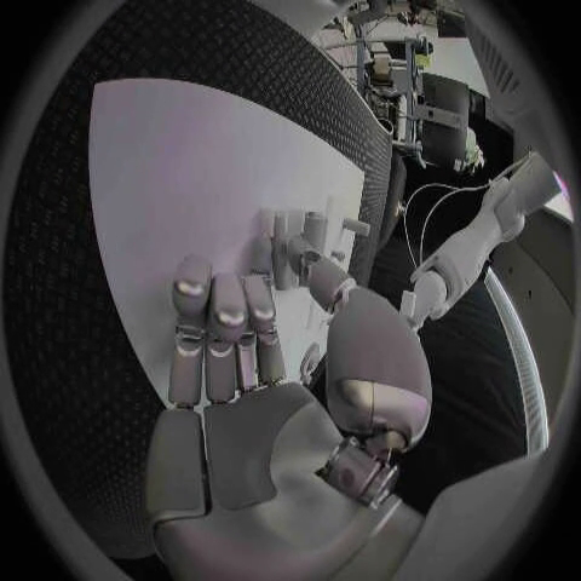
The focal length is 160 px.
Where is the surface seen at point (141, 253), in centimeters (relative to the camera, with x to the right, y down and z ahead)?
(-8.2, -1.6, 6.9)

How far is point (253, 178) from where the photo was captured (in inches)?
4.41

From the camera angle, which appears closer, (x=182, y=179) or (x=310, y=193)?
(x=182, y=179)

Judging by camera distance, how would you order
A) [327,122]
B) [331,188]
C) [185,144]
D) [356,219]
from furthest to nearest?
[356,219], [331,188], [327,122], [185,144]

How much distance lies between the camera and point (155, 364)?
91 millimetres

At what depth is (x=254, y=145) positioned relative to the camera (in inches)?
4.03

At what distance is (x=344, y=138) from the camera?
19.6cm

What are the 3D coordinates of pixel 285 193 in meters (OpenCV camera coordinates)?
(-0.001, -0.072, 0.141)

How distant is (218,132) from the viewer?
0.263ft

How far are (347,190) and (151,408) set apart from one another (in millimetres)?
335

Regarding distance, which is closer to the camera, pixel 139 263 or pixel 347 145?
pixel 139 263

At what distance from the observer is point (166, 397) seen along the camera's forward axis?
0.338ft

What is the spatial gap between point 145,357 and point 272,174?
0.149 m

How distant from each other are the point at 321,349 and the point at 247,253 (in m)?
0.321

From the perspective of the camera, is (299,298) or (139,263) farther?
(299,298)

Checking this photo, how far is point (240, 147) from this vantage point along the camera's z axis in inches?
3.73

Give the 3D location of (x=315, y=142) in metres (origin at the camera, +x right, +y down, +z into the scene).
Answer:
(0.031, -0.128, 0.148)

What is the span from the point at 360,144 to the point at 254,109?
24.8cm

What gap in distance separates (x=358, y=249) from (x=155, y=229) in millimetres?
420

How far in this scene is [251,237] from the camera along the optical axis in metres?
0.129

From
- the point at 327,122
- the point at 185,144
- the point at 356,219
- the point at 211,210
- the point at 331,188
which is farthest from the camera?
the point at 356,219

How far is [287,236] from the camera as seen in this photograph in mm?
141

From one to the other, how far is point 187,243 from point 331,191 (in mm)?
185
